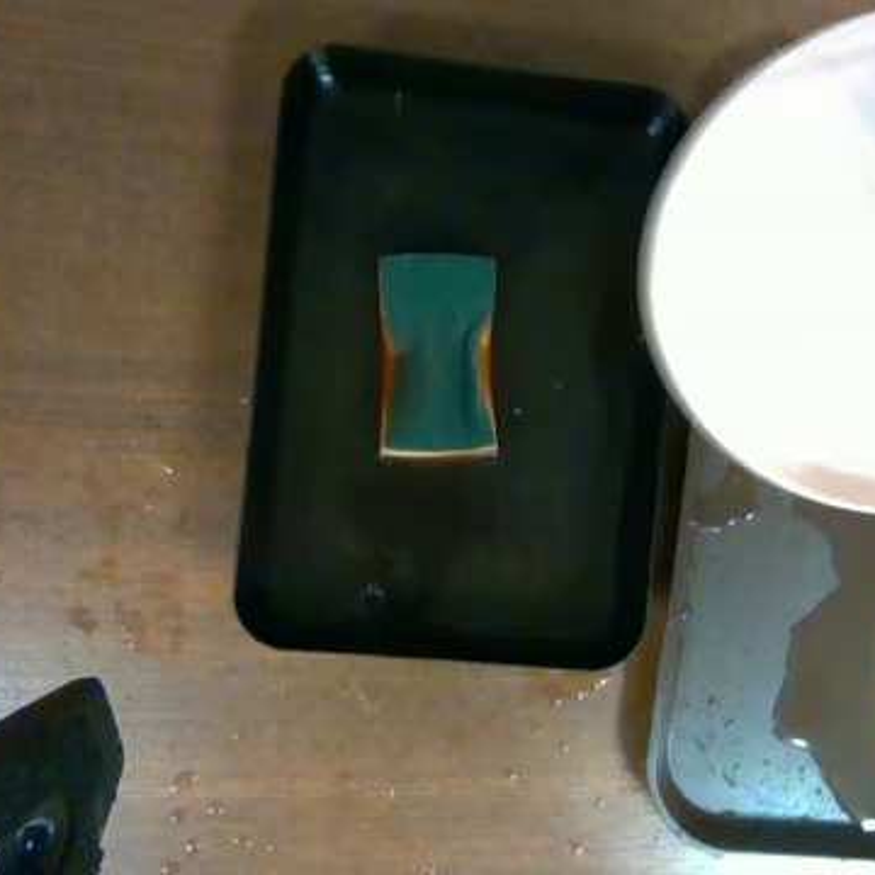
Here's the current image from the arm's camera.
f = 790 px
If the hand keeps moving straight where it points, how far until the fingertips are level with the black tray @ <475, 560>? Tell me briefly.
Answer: Around 260 mm forward.
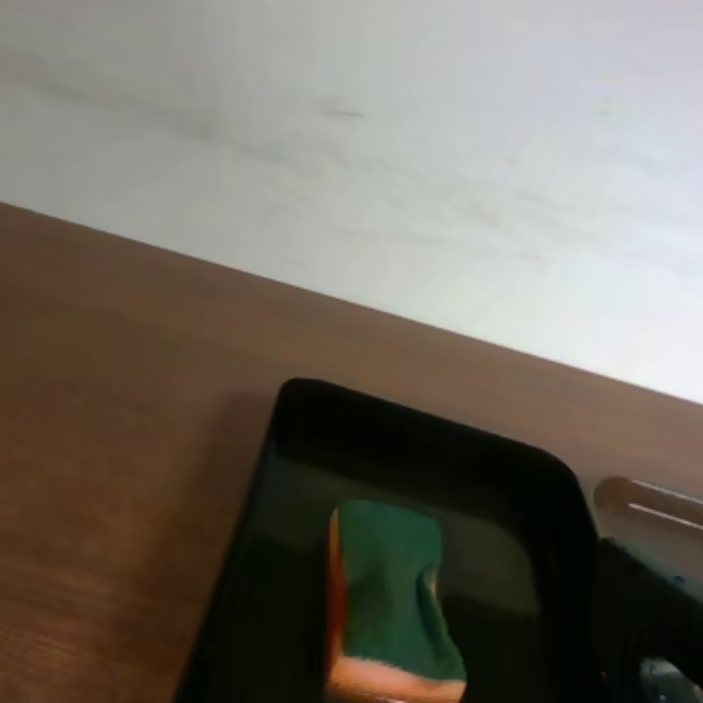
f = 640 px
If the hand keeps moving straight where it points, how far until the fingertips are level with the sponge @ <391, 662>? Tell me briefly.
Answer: Around 104 mm forward.
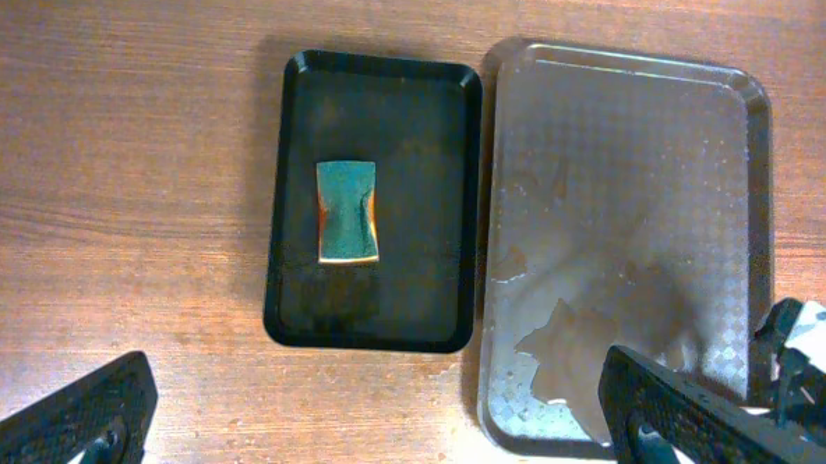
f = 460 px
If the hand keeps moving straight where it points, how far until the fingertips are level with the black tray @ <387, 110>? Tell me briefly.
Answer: Around 391 mm forward.
